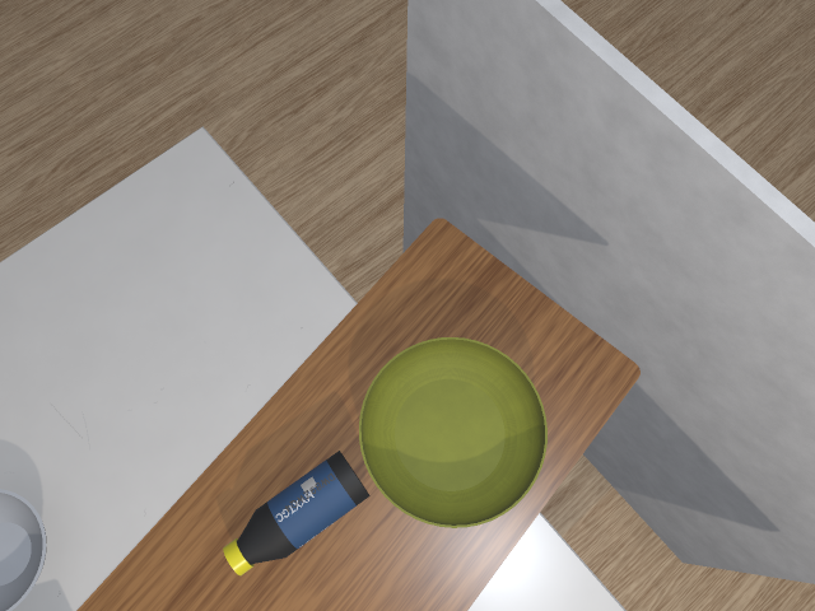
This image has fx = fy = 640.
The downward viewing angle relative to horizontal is 72°.
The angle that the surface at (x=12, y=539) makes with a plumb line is 90°.
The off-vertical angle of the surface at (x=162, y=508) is 88°.
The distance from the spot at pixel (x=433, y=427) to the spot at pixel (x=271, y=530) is 7 inches.
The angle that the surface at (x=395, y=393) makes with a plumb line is 57°.
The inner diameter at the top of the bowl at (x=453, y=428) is 7 inches.
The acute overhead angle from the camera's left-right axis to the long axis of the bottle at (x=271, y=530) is 36°.
